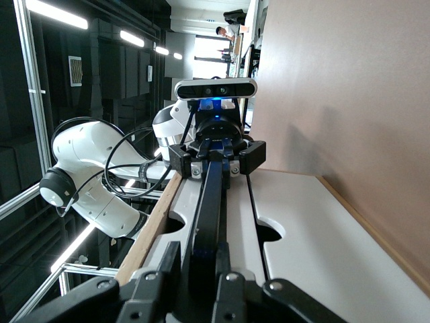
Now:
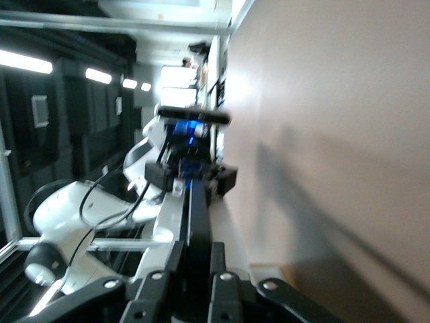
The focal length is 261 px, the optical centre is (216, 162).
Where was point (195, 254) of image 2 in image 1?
moved
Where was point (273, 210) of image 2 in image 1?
[312, 125]
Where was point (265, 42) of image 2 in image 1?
out of view
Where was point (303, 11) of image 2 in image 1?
out of view
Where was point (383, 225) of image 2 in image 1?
out of view
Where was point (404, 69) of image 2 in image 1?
out of view
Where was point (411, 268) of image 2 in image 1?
out of view
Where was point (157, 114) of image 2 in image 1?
moved
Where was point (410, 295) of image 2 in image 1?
out of view
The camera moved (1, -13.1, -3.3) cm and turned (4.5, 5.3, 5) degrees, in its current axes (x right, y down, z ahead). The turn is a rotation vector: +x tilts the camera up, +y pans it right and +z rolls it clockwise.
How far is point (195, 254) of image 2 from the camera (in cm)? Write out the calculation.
Match in image 1: it moved, so can't triangulate
Depth by eye ~ 14.0 cm
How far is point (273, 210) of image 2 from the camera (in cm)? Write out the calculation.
Match in image 1: (312, 125)
Lens distortion: small
With the camera's turn undone = (312, 125) rotated by (-4.5, -5.3, -5) degrees = (282, 140)
Disparity in y = 140 - 210 = -70 px
Pixels from centre = 140 - 162 = -22 px
Depth = (focal length * move down - pixels from centre * move ahead) / disparity = (261 * (-13.1) - (-22) * (-3.3)) / (-70) = (-3419.1 - 72.6) / (-70) = -3491.7 / (-70) = 49.9 cm
